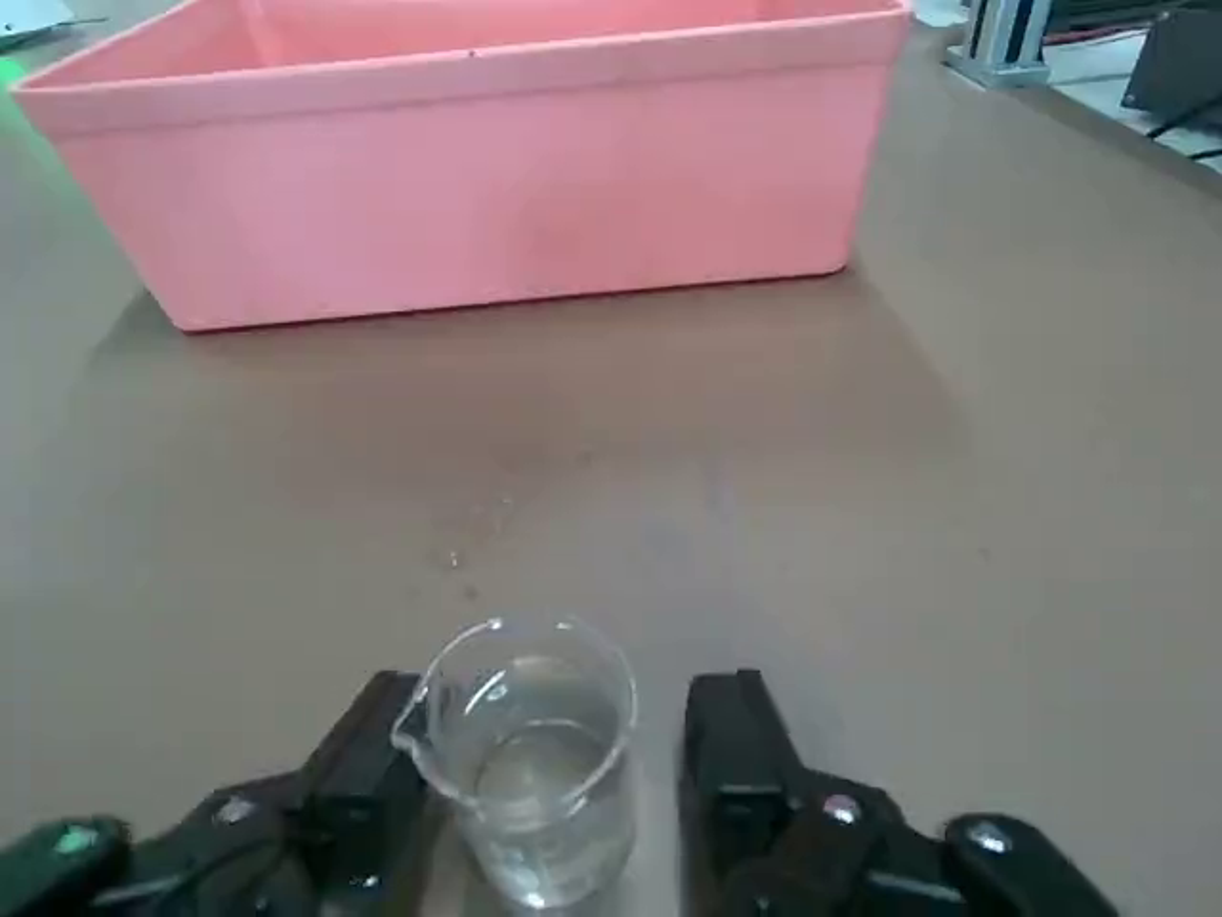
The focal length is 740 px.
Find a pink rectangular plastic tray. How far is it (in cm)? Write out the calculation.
Pixel: (294, 161)
Opposite edges: (67, 165), (867, 165)
Size in pixels = 867 - 67 = 800 px
Actual size ~ 29.9 cm
Distance = focal length * actual size / size in pixels = 740 * 29.9 / 800 = 27.7 cm
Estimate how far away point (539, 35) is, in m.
0.451
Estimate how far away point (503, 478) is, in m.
0.240
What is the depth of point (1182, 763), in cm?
15.7
